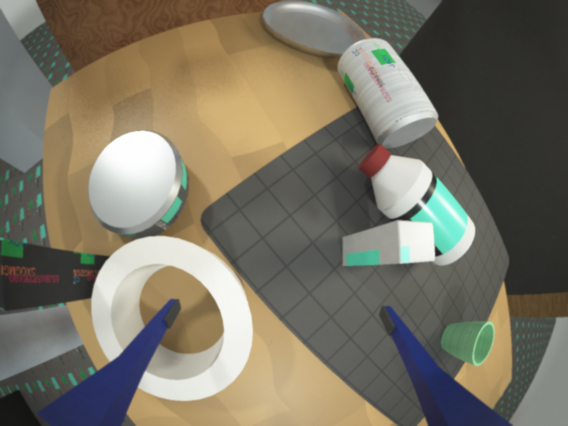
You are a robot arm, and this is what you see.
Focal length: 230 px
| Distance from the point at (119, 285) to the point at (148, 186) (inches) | 2.8 inches |
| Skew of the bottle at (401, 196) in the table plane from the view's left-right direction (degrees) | 38 degrees |
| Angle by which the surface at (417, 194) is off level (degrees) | 33 degrees |
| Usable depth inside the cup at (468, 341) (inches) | 1.9 inches |
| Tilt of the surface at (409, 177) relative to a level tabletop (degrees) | 39 degrees |
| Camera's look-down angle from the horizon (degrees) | 73 degrees |
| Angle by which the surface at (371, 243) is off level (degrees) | 90 degrees |
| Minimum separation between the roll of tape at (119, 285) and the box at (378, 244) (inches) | 3.4 inches |
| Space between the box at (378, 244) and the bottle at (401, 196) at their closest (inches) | 0.6 inches |
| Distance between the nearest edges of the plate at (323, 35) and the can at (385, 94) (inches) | 1.0 inches |
